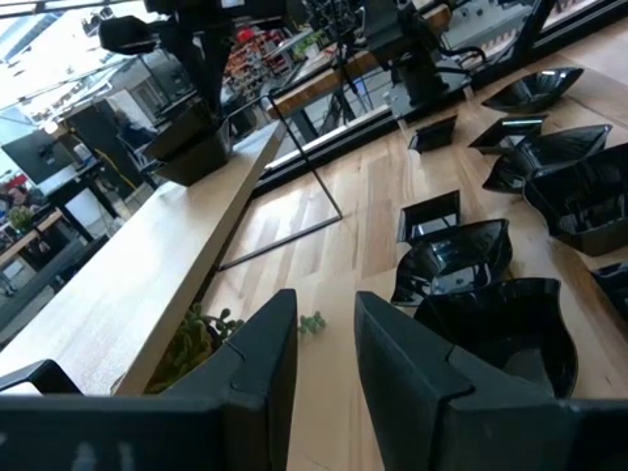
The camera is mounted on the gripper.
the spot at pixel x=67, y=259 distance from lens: 414 centimetres
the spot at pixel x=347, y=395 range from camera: 31 centimetres
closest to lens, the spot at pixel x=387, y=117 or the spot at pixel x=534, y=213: the spot at pixel x=534, y=213
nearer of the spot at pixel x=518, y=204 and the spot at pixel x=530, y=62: the spot at pixel x=518, y=204
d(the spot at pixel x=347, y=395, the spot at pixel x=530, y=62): 66 centimetres
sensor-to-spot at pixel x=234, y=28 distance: 42 centimetres
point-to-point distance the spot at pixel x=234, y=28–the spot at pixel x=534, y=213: 33 centimetres
